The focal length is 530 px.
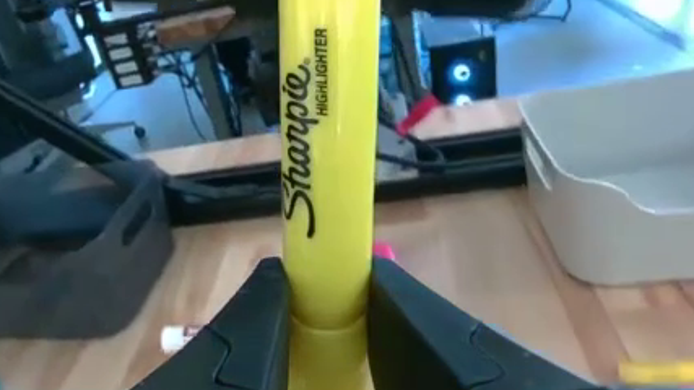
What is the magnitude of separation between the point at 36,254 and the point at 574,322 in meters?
0.46

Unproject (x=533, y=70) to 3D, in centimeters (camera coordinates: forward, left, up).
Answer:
(271.9, -90.6, 61.1)

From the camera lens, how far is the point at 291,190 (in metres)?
0.09

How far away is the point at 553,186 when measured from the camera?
13.65 inches

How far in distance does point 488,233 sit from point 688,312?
0.434 feet

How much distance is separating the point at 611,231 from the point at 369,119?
0.28 meters

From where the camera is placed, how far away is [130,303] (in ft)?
1.25

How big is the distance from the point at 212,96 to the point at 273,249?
1155 millimetres

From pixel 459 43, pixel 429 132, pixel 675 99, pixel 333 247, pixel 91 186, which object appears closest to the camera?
pixel 333 247

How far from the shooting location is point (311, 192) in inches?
3.47

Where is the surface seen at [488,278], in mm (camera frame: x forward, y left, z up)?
(374, -95, -57)

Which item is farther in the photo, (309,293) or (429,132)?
(429,132)

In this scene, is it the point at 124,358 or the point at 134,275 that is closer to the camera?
the point at 124,358

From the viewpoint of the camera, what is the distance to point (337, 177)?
0.09 metres

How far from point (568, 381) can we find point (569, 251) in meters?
0.31

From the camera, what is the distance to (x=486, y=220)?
43.1cm

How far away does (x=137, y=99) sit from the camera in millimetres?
3020

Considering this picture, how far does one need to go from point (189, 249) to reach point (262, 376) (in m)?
0.42

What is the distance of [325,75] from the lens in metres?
0.08

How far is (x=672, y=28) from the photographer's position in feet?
9.39

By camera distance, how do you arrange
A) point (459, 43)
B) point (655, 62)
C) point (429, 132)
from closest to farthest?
point (429, 132), point (459, 43), point (655, 62)

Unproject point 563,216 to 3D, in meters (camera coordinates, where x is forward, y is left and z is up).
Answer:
(0.346, -0.132, -0.014)
